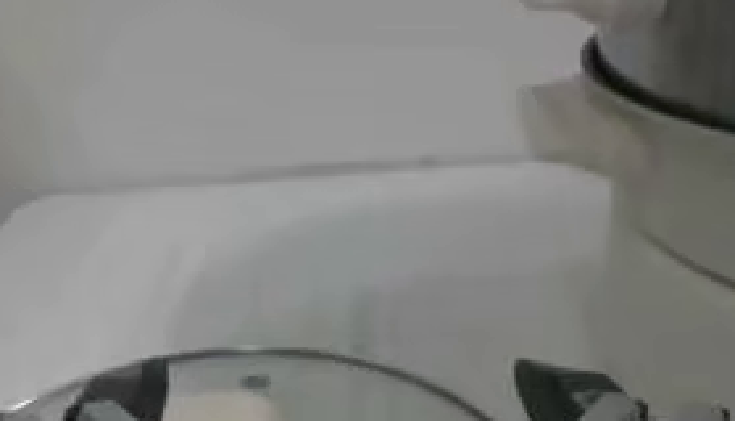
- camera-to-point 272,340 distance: 18.5in
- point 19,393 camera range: 17.2in
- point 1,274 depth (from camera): 22.5in
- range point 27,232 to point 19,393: 9.0in
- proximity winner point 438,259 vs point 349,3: Point 438,259
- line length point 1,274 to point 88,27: 8.2in
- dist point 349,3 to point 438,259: 8.8in
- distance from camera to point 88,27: 25.9in
